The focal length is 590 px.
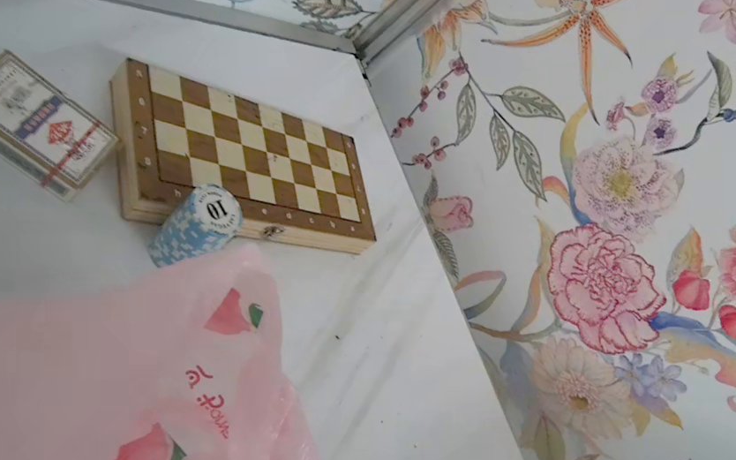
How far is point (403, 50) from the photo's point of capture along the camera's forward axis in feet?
2.757

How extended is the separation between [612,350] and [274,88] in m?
0.482

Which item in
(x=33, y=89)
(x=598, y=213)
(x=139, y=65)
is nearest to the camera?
(x=33, y=89)

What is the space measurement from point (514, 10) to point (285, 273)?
424mm

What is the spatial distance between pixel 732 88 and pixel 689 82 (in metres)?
0.044

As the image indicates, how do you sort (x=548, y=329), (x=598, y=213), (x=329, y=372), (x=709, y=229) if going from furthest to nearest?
(x=548, y=329)
(x=598, y=213)
(x=709, y=229)
(x=329, y=372)

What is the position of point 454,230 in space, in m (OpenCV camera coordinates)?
(0.123, 0.000, 0.814)

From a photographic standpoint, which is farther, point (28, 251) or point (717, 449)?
point (717, 449)

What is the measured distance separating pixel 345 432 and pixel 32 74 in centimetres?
35.2

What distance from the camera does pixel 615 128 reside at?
659 millimetres

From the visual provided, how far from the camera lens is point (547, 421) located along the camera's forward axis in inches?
29.38

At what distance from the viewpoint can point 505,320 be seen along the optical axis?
77.3cm

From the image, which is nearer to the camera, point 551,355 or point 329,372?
point 329,372

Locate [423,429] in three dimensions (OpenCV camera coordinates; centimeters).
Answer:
(5.9, 19.0, 59.9)

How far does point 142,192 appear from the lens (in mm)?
465

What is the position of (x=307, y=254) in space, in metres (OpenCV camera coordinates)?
(-0.054, 0.023, 0.594)

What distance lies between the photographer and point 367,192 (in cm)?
64.6

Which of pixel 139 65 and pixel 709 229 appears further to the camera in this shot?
pixel 709 229

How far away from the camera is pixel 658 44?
62.0 cm

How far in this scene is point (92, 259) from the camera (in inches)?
17.78

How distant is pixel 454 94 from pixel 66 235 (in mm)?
506

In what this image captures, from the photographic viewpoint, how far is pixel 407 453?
572mm

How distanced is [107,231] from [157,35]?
202mm
